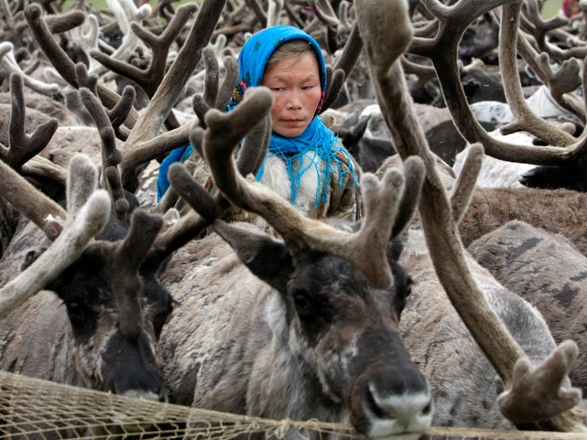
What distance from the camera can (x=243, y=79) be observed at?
3.99 meters

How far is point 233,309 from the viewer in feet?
11.0

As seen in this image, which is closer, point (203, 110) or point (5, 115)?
point (203, 110)

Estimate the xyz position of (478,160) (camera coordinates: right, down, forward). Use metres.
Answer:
(0.55, -0.18, 2.59)

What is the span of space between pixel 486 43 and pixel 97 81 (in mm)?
11235

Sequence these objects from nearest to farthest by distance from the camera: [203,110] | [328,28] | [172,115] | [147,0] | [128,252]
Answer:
[128,252]
[203,110]
[172,115]
[328,28]
[147,0]

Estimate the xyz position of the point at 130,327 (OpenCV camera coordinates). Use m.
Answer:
(-0.51, 0.33, 2.70)

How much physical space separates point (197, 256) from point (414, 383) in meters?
1.98

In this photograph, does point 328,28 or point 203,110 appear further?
point 328,28

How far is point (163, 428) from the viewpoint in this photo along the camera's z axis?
294cm

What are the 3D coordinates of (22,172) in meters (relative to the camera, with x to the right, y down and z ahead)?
(-1.35, -0.24, 4.36)

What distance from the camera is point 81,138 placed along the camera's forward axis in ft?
23.4

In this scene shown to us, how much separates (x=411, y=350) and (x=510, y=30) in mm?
2337

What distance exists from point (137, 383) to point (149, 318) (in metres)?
0.33

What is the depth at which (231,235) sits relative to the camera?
2.71 m

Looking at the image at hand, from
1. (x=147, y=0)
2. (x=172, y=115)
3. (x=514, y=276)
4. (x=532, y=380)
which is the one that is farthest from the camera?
(x=147, y=0)

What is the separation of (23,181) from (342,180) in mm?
1499

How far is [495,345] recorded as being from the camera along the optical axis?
97.4 inches

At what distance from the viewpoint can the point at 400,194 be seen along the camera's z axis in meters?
2.23

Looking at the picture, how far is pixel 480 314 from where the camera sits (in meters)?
2.51

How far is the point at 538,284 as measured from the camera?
436cm

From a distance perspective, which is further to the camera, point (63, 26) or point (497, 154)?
point (63, 26)

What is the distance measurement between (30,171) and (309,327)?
7.64 feet
